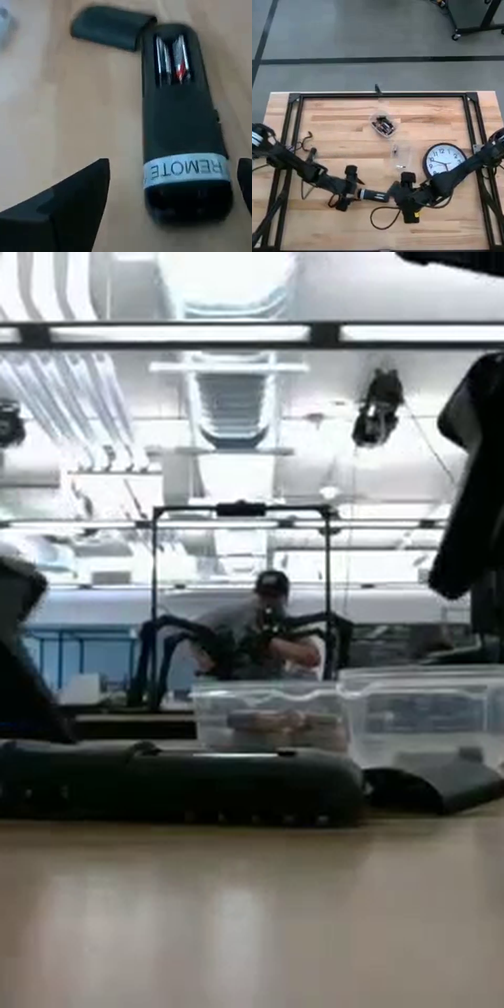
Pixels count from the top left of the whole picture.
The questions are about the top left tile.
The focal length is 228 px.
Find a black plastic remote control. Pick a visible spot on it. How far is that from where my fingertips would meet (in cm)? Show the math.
Where the fingertips would meet: pixel (174, 168), depth ≈ 11.0 cm
Black plastic remote control: pixel (185, 133), depth ≈ 10.9 cm
Forward = object depth - fingertip depth = 10.9 - 11.0 = -0.1 cm
Right of the fingertips ≈ 0.5 cm
Down from the fingertips ≈ -1.7 cm
Straight-line distance = √(forward² + right² + down²) = √((-0.1)² + 0.5² + (-1.7)²) = 1.8 cm
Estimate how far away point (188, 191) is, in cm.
9.5
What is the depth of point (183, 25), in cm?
15.8
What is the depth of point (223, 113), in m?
0.136
